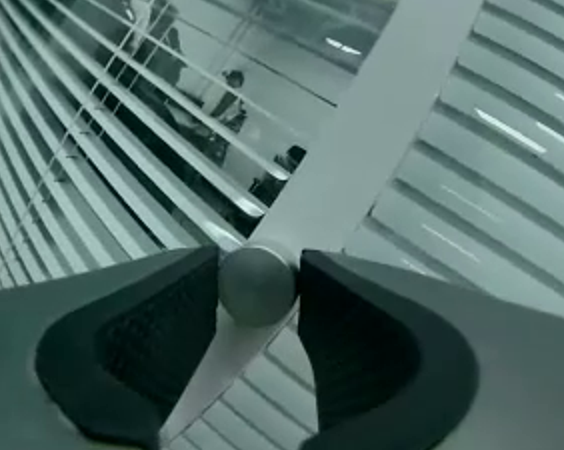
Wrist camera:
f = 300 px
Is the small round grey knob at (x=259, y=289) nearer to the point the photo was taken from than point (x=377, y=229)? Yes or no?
Yes
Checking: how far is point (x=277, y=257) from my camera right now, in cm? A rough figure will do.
Point (x=277, y=257) sits about 11 cm away.
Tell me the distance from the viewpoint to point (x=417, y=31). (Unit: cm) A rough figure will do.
I'd say 10 cm.
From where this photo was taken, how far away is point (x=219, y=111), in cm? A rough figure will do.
I'd say 16 cm.
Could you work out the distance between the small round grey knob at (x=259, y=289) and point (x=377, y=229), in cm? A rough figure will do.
Somewhere around 6 cm.
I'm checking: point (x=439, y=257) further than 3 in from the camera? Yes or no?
Yes
